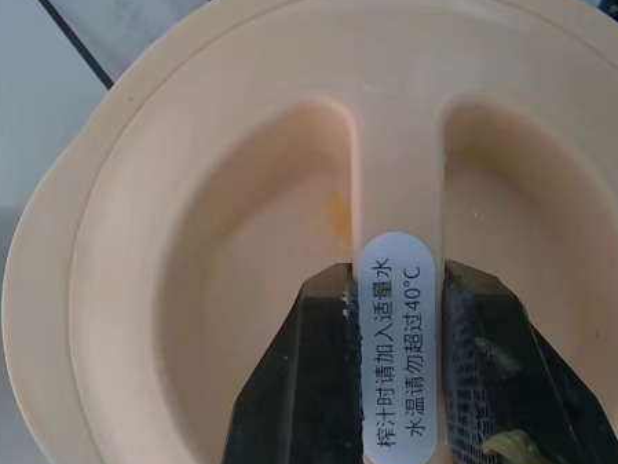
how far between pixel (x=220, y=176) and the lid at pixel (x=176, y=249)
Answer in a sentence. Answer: As the crow flies, pixel (x=220, y=176) to the lid at pixel (x=176, y=249) is 0.016 meters.
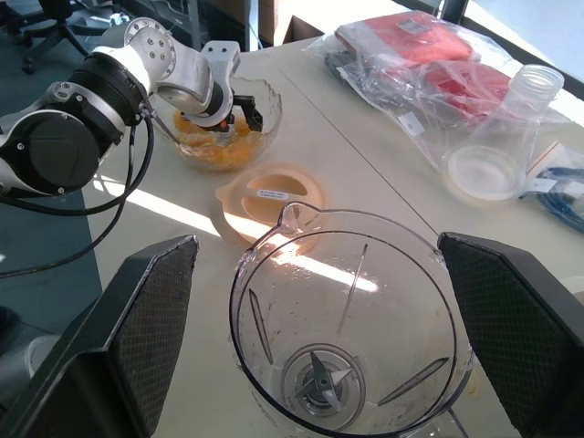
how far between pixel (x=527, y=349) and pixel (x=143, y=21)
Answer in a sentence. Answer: As the crow flies, pixel (x=527, y=349) to pixel (x=143, y=21) is 0.358 meters.
